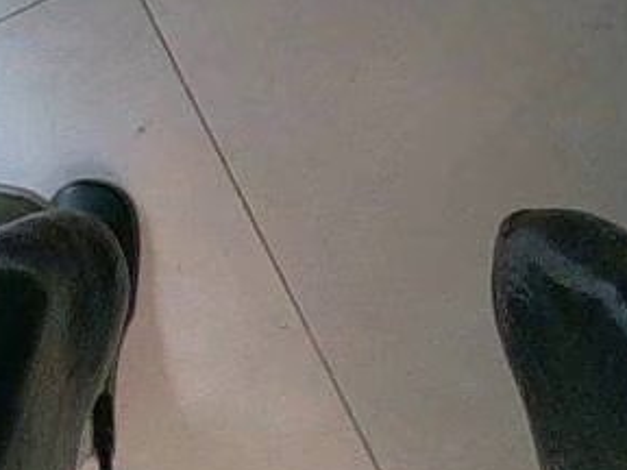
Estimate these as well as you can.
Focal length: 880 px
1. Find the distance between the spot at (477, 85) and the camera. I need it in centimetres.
62.5
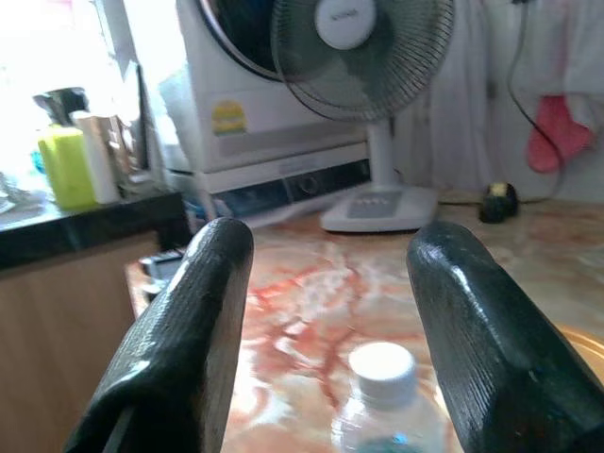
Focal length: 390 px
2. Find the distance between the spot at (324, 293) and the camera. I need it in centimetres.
55.2
